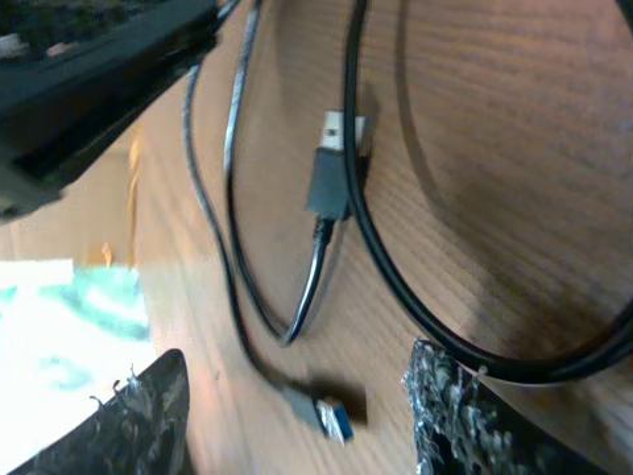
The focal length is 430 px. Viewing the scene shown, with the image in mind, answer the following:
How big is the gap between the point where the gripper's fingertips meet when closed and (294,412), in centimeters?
8.2

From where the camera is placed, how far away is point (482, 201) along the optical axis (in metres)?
0.097

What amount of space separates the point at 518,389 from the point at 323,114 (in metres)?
0.107

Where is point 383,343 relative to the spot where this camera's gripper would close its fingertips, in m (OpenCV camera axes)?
(0.026, -0.003, 0.034)

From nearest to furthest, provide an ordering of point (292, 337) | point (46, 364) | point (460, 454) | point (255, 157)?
1. point (460, 454)
2. point (292, 337)
3. point (255, 157)
4. point (46, 364)

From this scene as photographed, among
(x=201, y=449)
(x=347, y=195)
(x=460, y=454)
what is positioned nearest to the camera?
(x=460, y=454)

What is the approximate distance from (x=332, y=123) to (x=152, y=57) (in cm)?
5.8

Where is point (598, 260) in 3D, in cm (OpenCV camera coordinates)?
(4.8, 0.4, 7.6)

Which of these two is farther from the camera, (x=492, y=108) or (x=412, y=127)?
(x=412, y=127)

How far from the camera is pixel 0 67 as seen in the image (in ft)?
0.322

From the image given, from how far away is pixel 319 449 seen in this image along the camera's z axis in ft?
0.541

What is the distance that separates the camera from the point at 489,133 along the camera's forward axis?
9.4 cm

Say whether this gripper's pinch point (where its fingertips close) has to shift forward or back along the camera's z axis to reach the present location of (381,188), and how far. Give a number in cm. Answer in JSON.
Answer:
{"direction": "forward", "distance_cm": 3.3}

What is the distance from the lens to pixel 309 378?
0.562ft

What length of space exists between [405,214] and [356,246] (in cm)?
2.6

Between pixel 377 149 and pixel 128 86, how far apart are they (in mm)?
80

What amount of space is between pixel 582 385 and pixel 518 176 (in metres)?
0.041

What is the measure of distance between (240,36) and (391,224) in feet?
0.531

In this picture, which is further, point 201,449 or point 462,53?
point 201,449

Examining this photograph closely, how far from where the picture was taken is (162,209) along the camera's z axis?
0.468m

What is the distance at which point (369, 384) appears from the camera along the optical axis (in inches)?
5.35

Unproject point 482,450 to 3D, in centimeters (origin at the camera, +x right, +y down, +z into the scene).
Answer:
(2.5, 3.2, 6.5)

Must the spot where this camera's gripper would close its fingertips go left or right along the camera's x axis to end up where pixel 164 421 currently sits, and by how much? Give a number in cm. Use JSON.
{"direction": "left", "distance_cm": 2.4}

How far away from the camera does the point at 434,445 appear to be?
0.282 ft

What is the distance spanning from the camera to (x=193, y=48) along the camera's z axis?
13.9 cm

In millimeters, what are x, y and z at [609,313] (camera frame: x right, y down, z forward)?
(49, 13, 75)

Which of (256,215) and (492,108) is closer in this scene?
(492,108)
